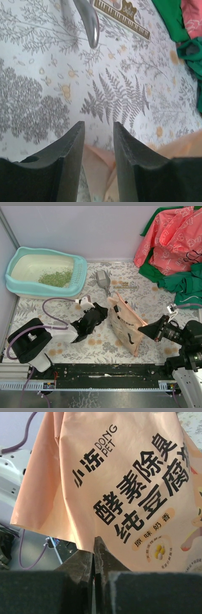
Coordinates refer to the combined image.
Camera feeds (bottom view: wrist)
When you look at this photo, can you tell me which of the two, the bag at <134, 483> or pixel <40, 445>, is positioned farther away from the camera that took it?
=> The bag at <134, 483>
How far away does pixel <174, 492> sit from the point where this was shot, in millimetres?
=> 180 millimetres
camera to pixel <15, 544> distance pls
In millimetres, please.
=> 849 millimetres
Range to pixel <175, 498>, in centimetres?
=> 18.1 centimetres
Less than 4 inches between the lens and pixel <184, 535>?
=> No
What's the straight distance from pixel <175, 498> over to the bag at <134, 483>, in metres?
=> 0.048 metres
